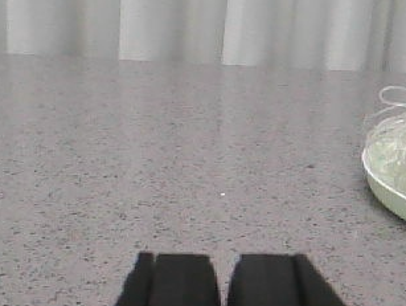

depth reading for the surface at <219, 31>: 79.0 cm
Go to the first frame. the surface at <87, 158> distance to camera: 47.1 cm
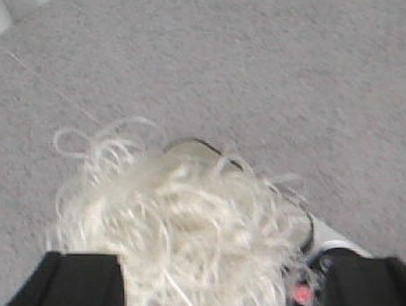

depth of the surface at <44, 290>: 10.1 cm
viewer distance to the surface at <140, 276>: 37.7 cm
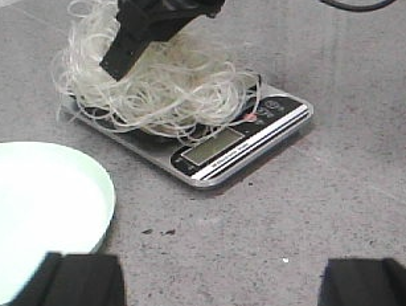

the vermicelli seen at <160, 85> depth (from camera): 51.7 cm
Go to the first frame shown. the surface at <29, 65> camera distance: 73.7 cm
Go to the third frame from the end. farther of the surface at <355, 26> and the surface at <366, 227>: the surface at <355, 26>
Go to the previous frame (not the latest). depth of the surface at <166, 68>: 62.7 cm
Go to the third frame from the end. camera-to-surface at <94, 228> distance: 36.6 cm
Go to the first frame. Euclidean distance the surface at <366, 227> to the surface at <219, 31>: 45.7 cm
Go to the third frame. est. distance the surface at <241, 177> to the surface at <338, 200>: 8.0 cm
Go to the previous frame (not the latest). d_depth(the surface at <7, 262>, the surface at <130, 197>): 11.5 cm
